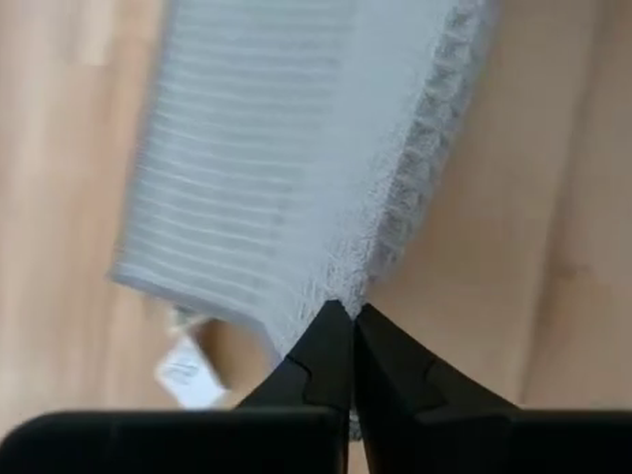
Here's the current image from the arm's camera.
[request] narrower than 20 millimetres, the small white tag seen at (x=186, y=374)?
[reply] no
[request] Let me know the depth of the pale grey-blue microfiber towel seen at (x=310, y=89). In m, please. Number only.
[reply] 0.203
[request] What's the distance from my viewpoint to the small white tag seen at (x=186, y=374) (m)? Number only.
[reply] 0.227
